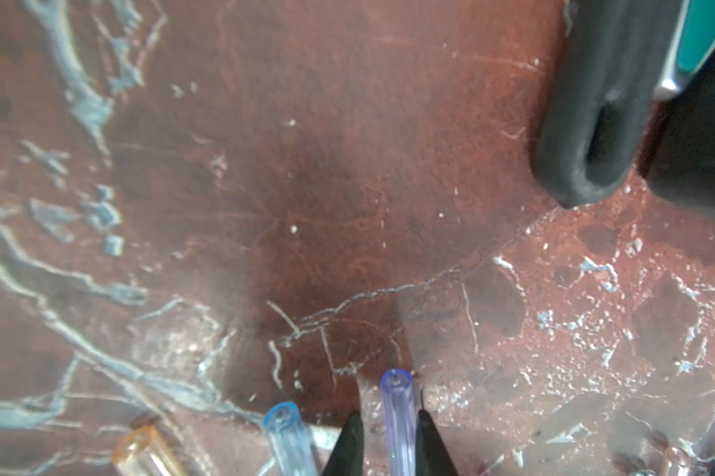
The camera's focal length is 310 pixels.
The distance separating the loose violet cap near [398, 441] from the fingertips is 1.1 cm.
